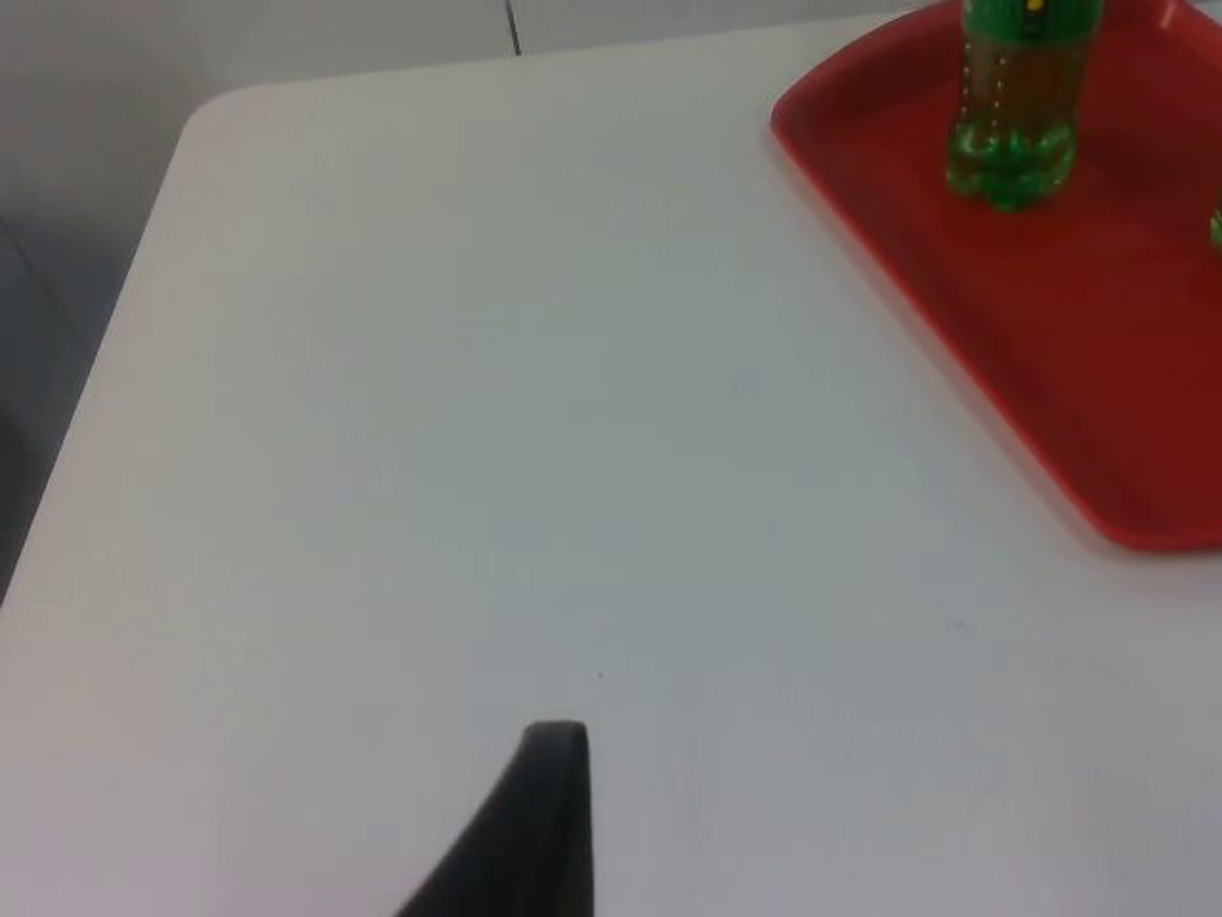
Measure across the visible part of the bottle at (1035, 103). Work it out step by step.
Physical size ≈ 5.3 cm
Edge pixels: (962, 96), (1076, 108)
Apparent size = √((1076 - 962)² + (108 - 96)²) = 115 px
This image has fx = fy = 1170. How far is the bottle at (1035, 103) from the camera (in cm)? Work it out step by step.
Distance = focal length × physical size / apparent size = 1170 × 5.3 / 115 = 53.9 cm
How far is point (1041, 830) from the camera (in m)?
0.394
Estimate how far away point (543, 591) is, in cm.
47.9
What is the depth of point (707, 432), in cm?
52.4
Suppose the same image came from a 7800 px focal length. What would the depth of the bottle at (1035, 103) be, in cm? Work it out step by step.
Distance = focal length × physical size / apparent size = 7800 × 5.3 / 115 = 359.5 cm
